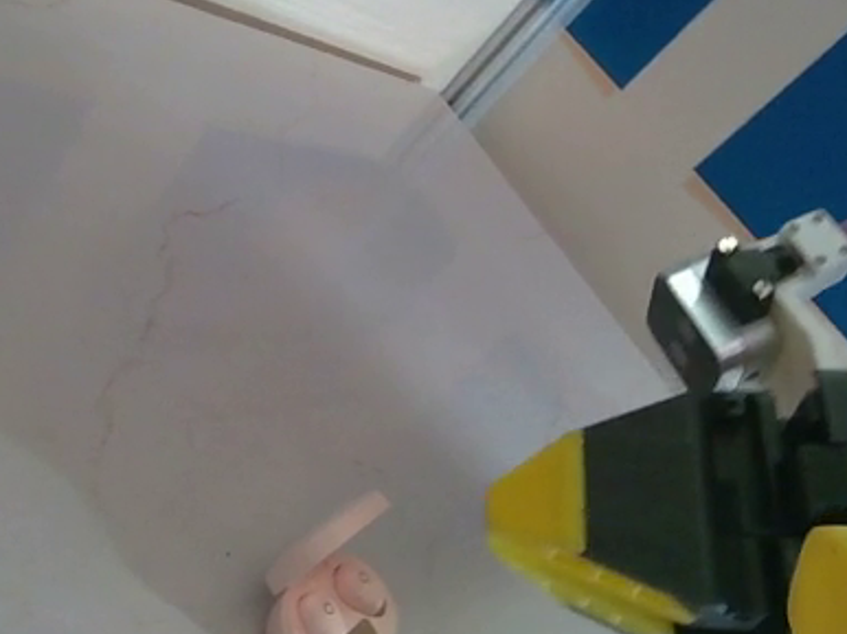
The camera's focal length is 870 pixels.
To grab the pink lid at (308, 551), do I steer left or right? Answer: left
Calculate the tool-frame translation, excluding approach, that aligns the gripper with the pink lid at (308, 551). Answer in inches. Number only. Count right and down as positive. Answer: (-0.6, 6.1)
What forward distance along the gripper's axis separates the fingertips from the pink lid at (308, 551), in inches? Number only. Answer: 6.3
